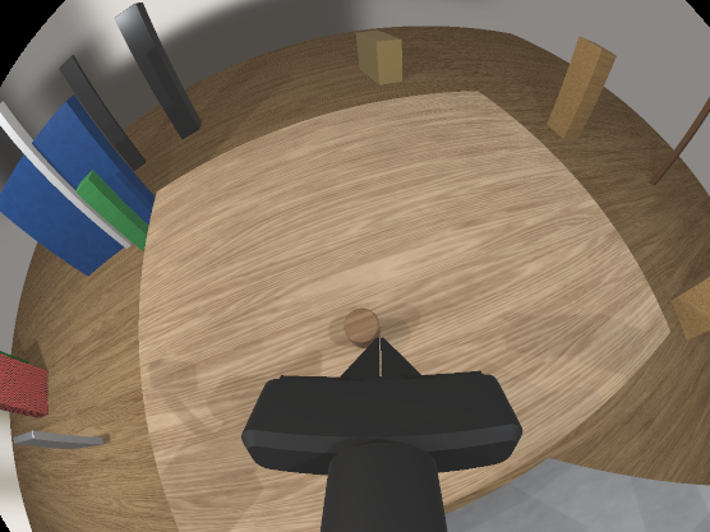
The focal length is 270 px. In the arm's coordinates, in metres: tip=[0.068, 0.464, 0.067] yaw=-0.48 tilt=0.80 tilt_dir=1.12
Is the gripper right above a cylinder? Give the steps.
Cylinder: at (362, 327)
Spot straight below the gripper: (383, 359)
Error right in the image ≈ -0.017 m
Error up in the image ≈ 0.025 m
Image right, in the arm's axes = (cos(yaw), sin(yaw)) = (cos(-0.48), sin(-0.48)) = (0.887, -0.462)
Image up, in the arm's axes = (-sin(yaw), cos(yaw)) = (0.462, 0.887)
Move = error right · image right + error up · image up = -0.017 · (0.887, -0.462) + 0.025 · (0.462, 0.887) = (-0.004, 0.030) m
Target = tip + move = (0.068, 0.464) + (-0.004, 0.030) = (0.064, 0.494) m
Length of the move = √((-0.004)² + 0.030²) = 0.030 m
Lined up (within 0.02 m)? 0.030 ≥ 0.02, so no
